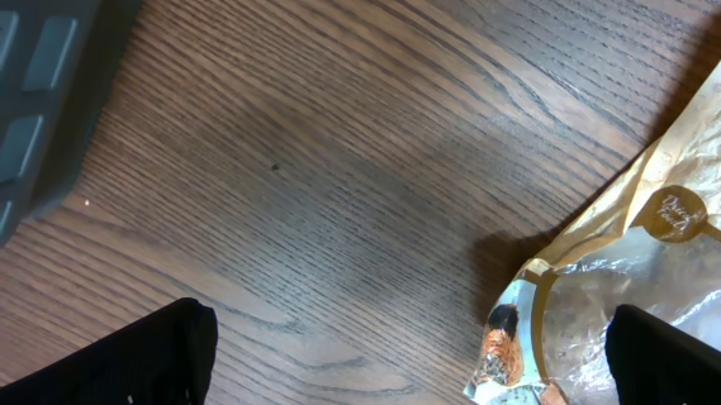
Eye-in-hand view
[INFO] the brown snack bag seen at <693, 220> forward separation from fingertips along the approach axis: 6.5 centimeters
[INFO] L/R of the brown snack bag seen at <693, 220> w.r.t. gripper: Right
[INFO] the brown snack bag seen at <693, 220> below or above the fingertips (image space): Above
